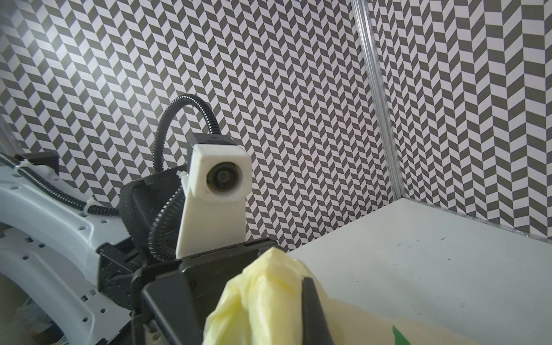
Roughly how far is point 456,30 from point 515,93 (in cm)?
16.8

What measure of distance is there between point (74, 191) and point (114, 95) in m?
0.27

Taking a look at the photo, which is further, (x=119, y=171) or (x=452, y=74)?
(x=119, y=171)

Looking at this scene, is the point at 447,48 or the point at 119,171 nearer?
the point at 447,48

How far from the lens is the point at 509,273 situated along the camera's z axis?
323 millimetres

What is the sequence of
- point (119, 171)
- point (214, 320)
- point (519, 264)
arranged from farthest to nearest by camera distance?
point (119, 171), point (519, 264), point (214, 320)

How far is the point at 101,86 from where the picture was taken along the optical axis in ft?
1.70

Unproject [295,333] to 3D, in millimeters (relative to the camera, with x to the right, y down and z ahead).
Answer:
(0, 46, 63)

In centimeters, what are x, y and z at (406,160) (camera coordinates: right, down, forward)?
(39.7, -7.1, 68.5)

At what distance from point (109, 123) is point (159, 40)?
0.26m

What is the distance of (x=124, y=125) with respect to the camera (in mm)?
544

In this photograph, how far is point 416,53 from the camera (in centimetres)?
50.5

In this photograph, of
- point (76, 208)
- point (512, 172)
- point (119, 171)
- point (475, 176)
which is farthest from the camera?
point (119, 171)

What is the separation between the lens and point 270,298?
0.227 ft

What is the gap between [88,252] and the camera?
216 millimetres

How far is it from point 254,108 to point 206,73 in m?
0.16

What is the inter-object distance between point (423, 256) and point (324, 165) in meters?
0.38

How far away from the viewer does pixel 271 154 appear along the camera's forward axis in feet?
2.11

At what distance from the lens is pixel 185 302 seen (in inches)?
3.99

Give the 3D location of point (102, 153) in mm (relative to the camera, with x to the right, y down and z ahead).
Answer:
(-541, -73, 542)

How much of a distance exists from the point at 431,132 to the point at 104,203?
0.97 m

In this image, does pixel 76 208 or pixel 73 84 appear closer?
pixel 76 208

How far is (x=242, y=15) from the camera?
0.56 m
